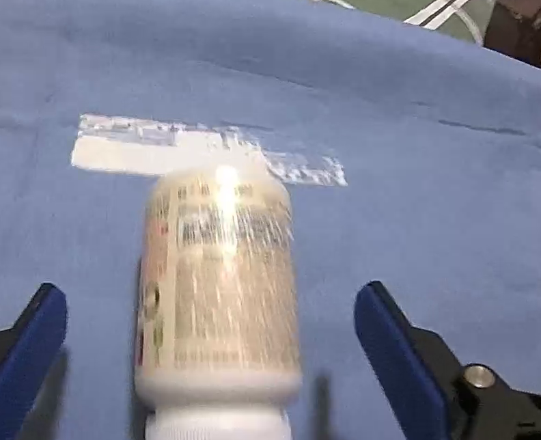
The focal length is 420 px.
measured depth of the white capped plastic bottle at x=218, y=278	9.4 cm
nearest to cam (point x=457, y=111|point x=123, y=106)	point x=123, y=106
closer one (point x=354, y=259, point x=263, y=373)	point x=263, y=373
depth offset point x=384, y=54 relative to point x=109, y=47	2.6 cm
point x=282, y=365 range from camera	9.0 cm
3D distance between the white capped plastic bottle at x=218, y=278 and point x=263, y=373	2.4 cm
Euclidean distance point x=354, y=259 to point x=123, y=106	10.5 cm
